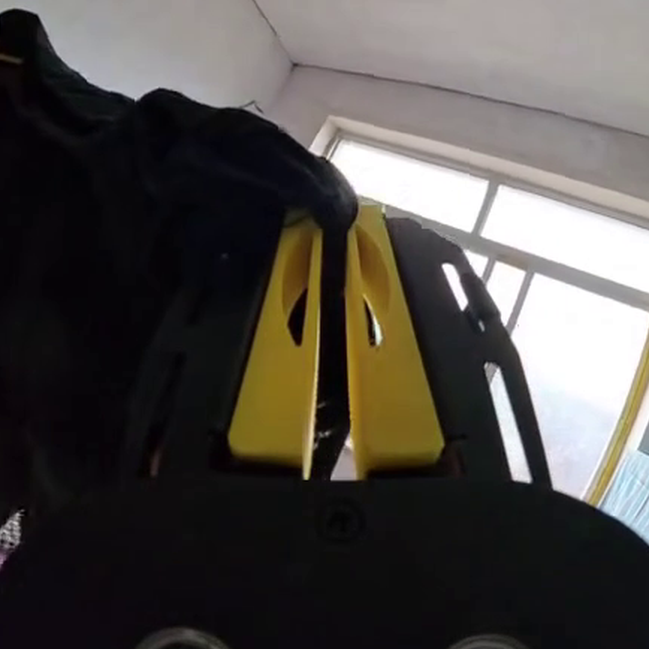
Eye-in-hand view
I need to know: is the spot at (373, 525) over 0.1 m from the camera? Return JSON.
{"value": false}

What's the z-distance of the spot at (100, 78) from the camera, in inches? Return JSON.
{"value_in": 72.4}

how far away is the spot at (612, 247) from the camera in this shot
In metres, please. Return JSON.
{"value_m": 2.002}

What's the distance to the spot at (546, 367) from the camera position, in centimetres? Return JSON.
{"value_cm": 209.1}

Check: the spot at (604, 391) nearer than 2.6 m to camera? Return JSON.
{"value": true}

